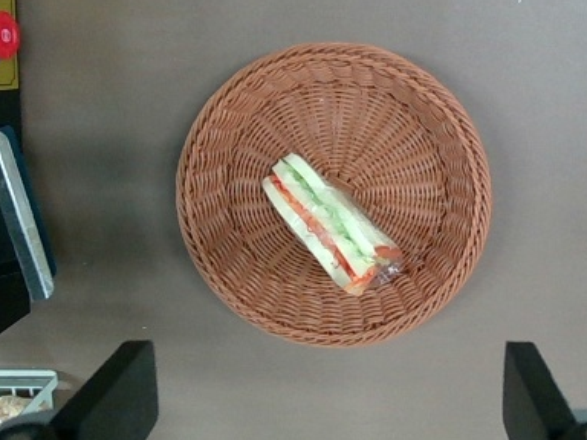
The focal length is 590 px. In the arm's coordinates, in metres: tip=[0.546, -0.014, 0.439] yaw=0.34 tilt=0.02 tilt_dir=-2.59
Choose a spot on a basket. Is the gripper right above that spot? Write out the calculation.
Basket: at (413, 145)
Where the gripper would land: (370, 140)
Offset right in the image ≈ 0.042 m
Offset up in the image ≈ -0.005 m
Image right, in the arm's axes = (cos(yaw), sin(yaw)) = (cos(0.34), sin(0.34)) = (0.943, 0.333)
Image up, in the arm's axes = (-sin(yaw), cos(yaw)) = (-0.333, 0.943)
Move = offset right × image right + offset up × image up = 0.042 × (0.943, 0.333) + (-0.005) × (-0.333, 0.943) = (0.041, 0.009) m
New position = tip + move = (0.546, -0.014) + (0.041, 0.009) = (0.587, -0.005) m
Distance to move = √(0.041² + 0.009²) = 0.042 m
Lined up (within 0.02 m)? 0.042 ≥ 0.02, so no
